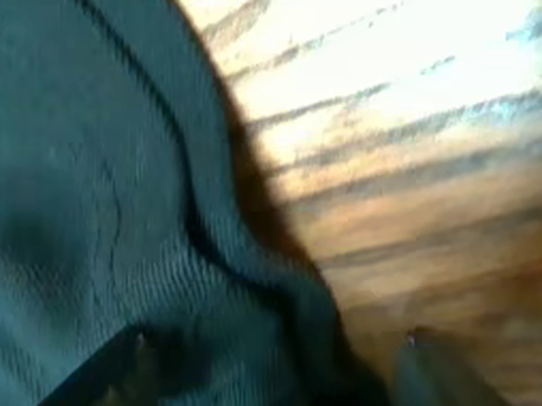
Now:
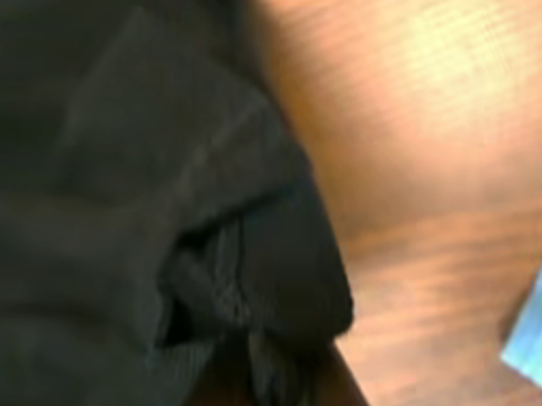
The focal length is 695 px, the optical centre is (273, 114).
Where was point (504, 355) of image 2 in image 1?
out of view
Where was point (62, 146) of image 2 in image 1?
out of view
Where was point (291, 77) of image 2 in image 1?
out of view
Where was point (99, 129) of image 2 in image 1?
out of view
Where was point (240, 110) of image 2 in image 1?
out of view
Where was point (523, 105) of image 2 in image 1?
out of view
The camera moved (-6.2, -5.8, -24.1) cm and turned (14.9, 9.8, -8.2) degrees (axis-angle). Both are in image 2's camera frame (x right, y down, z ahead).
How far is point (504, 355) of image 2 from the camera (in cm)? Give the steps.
In image 1: out of view, so can't triangulate
Depth by eye: about 31.2 cm
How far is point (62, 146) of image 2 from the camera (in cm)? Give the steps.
In image 1: out of view, so can't triangulate
Depth by eye: about 38.1 cm
